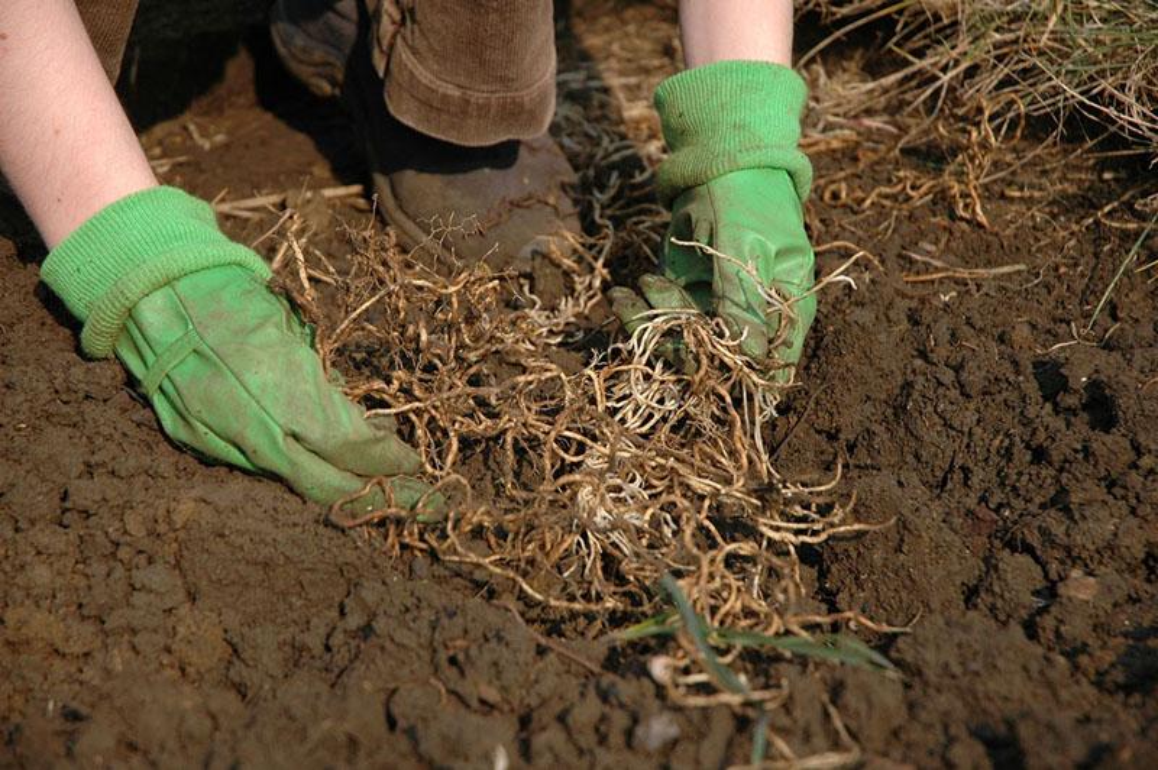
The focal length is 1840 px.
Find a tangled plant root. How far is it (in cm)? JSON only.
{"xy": [579, 440], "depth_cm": 103.8}
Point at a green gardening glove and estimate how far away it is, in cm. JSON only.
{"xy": [220, 349], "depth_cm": 98.5}
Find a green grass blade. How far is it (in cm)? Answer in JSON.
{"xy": [811, 647], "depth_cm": 88.3}
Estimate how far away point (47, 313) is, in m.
1.09
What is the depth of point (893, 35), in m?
1.49
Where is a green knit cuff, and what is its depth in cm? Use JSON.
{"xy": [136, 259], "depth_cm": 100.1}
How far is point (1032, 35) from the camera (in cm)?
130.9
